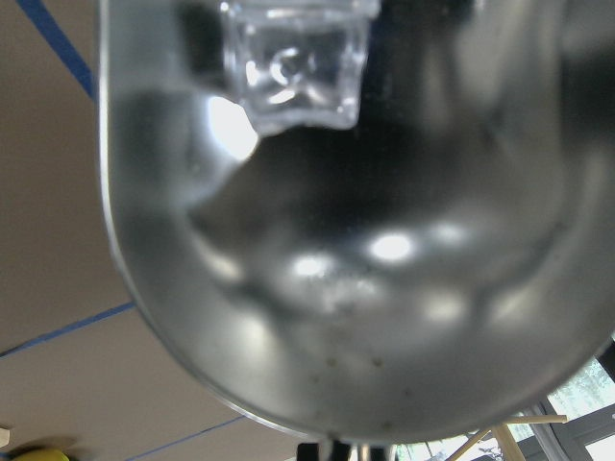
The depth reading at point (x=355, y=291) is 17.5 centimetres.
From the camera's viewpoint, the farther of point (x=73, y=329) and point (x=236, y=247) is point (x=73, y=329).
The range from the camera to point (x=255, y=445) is 86.9 centimetres.
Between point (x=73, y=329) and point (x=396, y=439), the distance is 36.4 centimetres.
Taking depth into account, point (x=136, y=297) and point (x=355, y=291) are 8.0 centimetres apart.
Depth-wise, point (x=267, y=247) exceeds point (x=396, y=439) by 3.7 centimetres.
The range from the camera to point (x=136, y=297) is 15.2 centimetres.
